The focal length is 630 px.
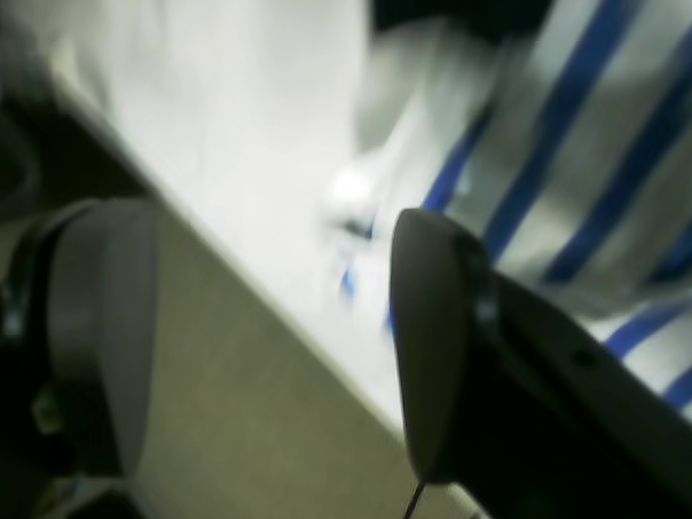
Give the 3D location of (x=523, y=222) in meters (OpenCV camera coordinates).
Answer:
(0.060, -0.012, 0.230)

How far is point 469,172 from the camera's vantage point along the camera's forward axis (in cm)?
23.2

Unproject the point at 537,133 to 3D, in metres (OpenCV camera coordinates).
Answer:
(0.062, -0.041, 0.219)

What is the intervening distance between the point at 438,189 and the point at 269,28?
95 mm

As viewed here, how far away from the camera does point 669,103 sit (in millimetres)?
202

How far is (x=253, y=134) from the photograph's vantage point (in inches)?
10.88

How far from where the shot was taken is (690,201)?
0.207 m

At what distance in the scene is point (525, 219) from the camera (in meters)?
0.229

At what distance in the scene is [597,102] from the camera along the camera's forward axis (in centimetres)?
21.0

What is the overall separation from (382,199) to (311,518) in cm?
126.8

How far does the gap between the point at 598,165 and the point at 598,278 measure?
0.126ft

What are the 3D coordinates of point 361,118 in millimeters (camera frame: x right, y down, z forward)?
(5, -53, 249)

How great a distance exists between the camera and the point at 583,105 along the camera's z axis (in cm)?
21.2

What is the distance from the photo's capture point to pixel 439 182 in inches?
9.41

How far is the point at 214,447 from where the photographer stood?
151.0 centimetres
